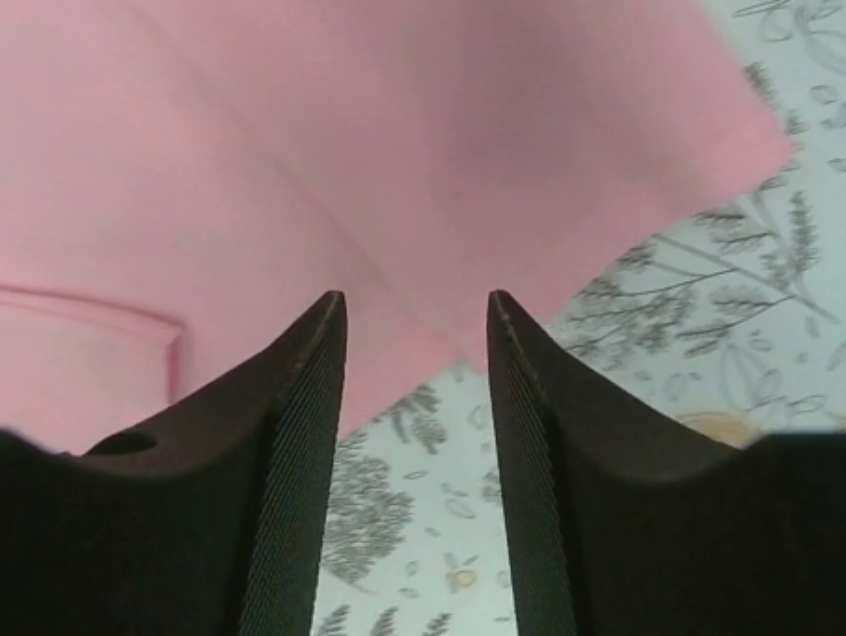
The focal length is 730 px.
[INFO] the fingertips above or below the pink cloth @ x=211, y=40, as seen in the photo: below
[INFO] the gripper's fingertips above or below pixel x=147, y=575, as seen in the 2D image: above
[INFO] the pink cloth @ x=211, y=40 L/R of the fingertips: left
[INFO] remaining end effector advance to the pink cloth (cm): 7.9
